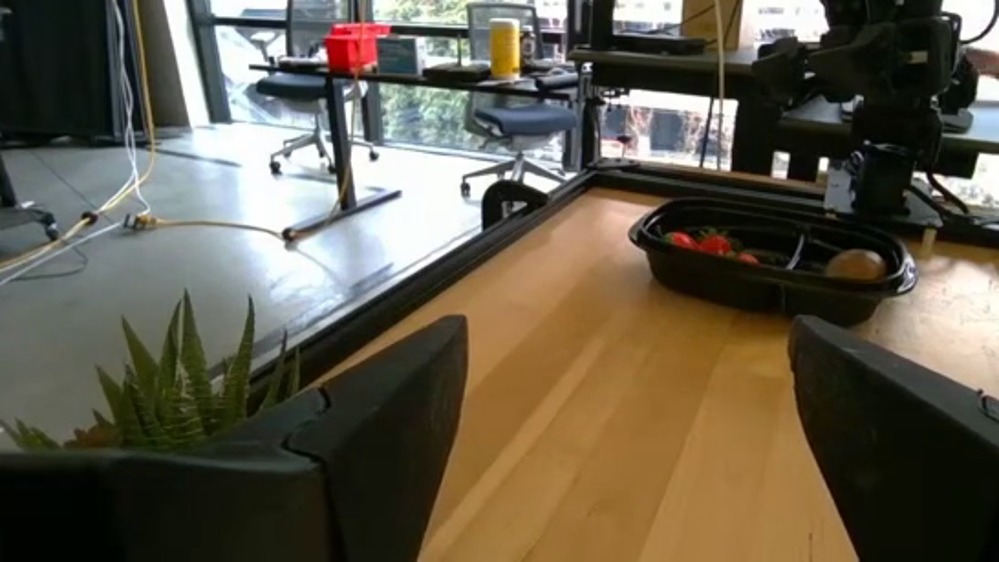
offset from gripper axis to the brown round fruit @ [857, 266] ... Right by 0.219 m; down by 0.132 m
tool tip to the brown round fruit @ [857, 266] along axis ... 0.353 m
